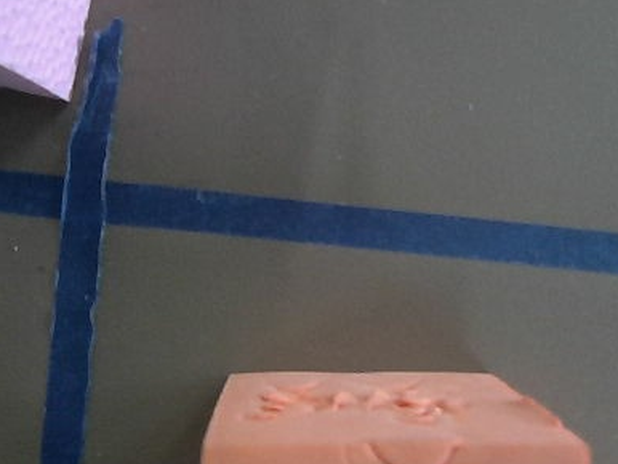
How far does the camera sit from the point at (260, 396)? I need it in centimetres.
15.2 cm
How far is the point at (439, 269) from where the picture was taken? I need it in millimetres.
178 mm
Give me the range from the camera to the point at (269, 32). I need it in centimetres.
17.6 cm
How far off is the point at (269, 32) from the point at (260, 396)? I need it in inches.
3.3 in
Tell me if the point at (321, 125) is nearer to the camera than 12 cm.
no
